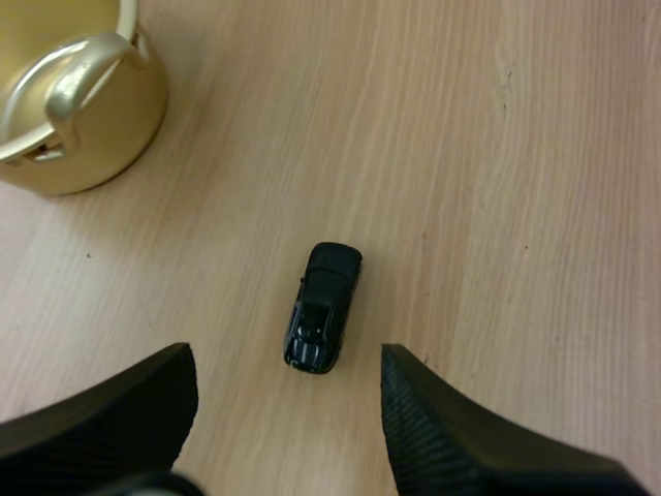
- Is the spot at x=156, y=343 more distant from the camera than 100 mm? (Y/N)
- Y
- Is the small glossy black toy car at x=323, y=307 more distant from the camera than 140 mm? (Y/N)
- Y
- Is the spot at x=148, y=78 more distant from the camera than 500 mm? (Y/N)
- N
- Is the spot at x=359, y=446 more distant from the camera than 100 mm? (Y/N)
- Y
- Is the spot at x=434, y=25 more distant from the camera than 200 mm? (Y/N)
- Y
